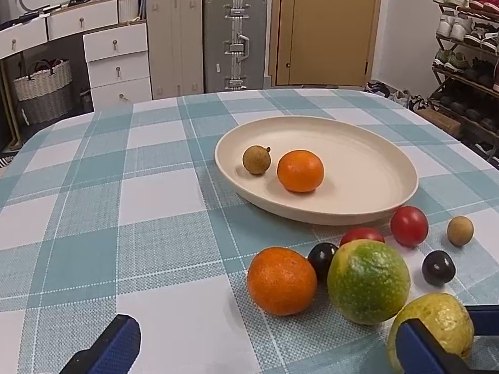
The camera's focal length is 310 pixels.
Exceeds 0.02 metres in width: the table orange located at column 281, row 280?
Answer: Yes
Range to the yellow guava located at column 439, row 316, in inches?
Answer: 5.0 inches
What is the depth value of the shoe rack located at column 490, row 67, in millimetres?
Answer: 1329 millimetres
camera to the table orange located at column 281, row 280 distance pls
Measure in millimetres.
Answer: 163 millimetres
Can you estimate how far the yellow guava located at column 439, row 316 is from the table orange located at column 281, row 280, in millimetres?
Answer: 84 millimetres
